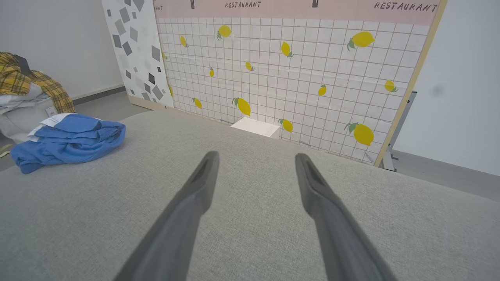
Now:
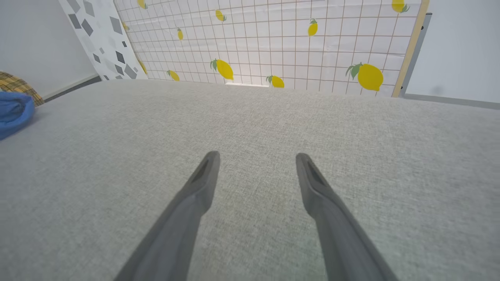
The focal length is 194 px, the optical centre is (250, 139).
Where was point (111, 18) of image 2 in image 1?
[152, 46]
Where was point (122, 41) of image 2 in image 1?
[158, 67]
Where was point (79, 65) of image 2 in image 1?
[107, 75]
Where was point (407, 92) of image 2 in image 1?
[393, 148]
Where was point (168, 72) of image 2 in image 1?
[193, 99]
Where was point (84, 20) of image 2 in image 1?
[126, 42]
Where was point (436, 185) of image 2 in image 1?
[382, 226]
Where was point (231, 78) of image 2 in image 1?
[248, 114]
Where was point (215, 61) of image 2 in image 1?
[237, 99]
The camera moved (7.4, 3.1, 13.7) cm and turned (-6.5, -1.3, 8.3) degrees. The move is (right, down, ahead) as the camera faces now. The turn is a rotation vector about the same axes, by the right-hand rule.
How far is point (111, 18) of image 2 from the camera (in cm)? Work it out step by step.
Match in image 1: (152, 46)
Lens distortion: too large to triangulate
Depth ≈ 97.7 cm
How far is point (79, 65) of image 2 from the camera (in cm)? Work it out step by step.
Match in image 1: (107, 75)
Lens distortion: too large to triangulate
Depth ≈ 157.1 cm
